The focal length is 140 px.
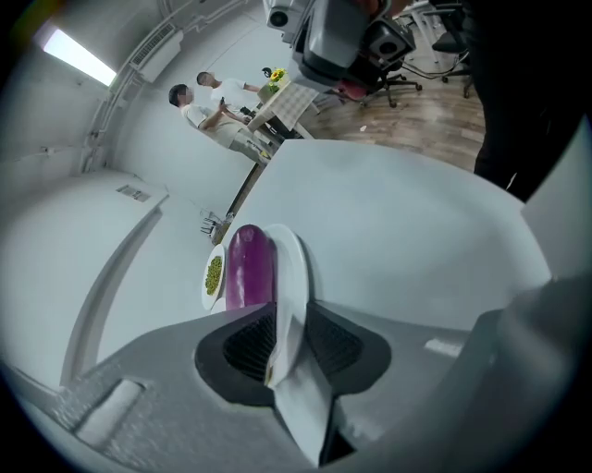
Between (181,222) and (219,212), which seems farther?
(219,212)

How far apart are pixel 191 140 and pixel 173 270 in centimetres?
254.3

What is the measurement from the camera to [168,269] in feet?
4.084

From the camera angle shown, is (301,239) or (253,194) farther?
(253,194)

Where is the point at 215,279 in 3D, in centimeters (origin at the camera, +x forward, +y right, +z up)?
(27.2, -17.0, -10.2)

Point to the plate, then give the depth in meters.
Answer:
(289, 269), 0.138 meters

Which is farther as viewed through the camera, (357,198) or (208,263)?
(208,263)

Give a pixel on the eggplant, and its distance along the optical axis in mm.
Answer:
(247,269), 130 mm

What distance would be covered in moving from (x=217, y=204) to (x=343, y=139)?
291.2cm

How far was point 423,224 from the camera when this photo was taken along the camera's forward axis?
74 mm

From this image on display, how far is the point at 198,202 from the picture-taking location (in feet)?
9.145

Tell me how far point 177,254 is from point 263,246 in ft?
6.758

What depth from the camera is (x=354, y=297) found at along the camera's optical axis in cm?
9.2

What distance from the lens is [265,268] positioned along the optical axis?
0.135 meters

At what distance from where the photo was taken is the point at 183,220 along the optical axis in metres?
2.162

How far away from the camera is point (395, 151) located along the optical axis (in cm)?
10.2

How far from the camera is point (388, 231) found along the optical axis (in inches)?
3.59

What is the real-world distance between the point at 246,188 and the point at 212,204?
88.6cm

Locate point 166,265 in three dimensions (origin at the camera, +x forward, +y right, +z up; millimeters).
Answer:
(1264, -1474, -385)
